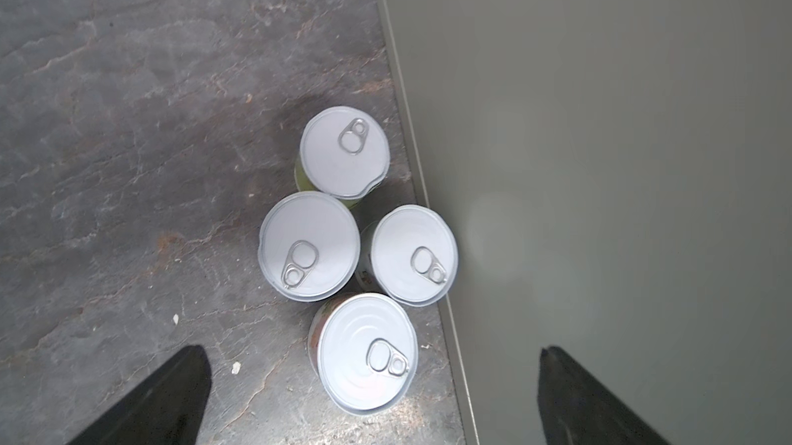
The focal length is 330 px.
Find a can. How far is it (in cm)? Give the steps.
Location: (308, 248)
Edge pixels: (259, 240), (358, 252)
Apparent size = √((358 − 259)² + (252 − 240)²) = 100 px
Real size ≈ 7.3 cm
Distance = focal length × real size / apparent size = 330 × 7.3 / 100 = 24.1 cm
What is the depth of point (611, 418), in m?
0.07
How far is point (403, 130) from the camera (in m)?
0.36
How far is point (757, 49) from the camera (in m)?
0.11
